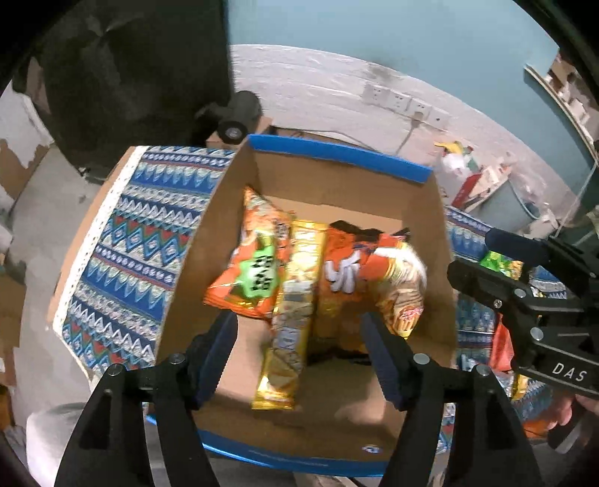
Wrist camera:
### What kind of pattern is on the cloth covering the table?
Bands of geometric shapes, including triangles

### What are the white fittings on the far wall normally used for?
Plugging in electrical devices

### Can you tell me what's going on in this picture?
A gripper with black fingers is held over an open cardboard box containing several colourful snack packets, on a table with a patterned cloth.

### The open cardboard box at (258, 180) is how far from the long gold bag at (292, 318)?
7.5 inches.

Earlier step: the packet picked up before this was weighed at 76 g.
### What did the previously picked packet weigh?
It weighed 76 g.

